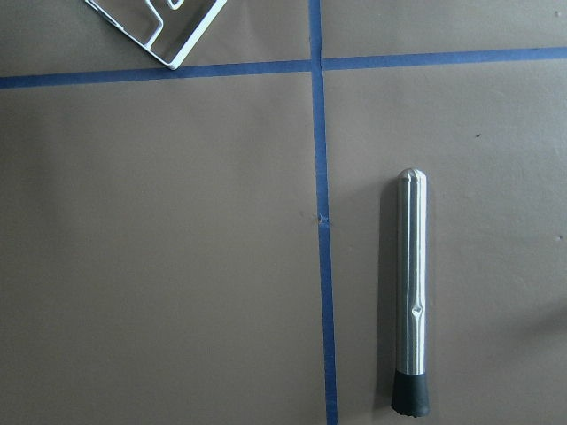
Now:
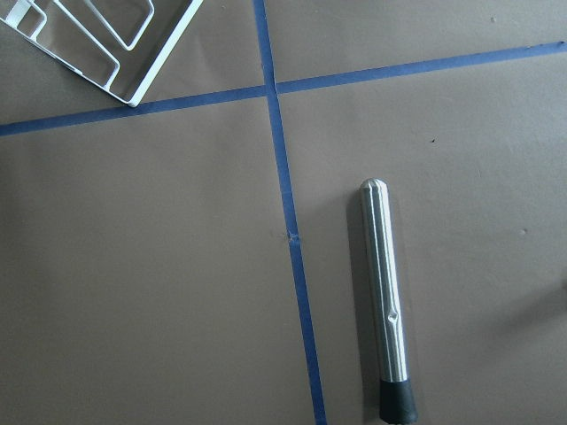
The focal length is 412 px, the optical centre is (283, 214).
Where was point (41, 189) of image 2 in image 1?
[72, 145]
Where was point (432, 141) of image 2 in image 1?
[477, 135]
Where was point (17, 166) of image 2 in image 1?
[49, 119]
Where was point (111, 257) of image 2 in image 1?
[137, 221]
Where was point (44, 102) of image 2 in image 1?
[82, 55]
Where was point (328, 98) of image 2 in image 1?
[375, 80]
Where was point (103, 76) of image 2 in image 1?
[144, 34]
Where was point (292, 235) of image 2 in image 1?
[323, 218]
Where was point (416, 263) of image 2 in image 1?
[446, 259]
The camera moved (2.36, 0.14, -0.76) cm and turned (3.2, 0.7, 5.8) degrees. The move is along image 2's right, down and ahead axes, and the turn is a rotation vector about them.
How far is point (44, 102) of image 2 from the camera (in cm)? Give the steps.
In image 1: (82, 55)
Lens distortion: small
Corrected for the turn = (82, 55) rotated by (-3.2, -0.7, -5.8) degrees = (66, 101)
Parallax in x = 66 - 44 = 22 px
Pixels from centre = 66 - 283 = -217 px
Depth = (focal length * move right - pixels from centre * move ahead) / parallax = (412 * 2.36 - (-217) * (-0.76)) / 22 = (972.32 - 164.92) / 22 = 807.4 / 22 = 36.7 cm
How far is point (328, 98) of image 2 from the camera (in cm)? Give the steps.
In image 1: (375, 80)
Lens distortion: small
Corrected for the turn = (375, 80) rotated by (-3.2, -0.7, -5.8) degrees = (356, 97)
Parallax in x = 356 - 328 = 28 px
Pixels from centre = 356 - 283 = 73 px
Depth = (focal length * move right - pixels from centre * move ahead) / parallax = (412 * 2.36 - 73 * (-0.76)) / 28 = (972.32 - (-55.48)) / 28 = 1027.8 / 28 = 36.7 cm
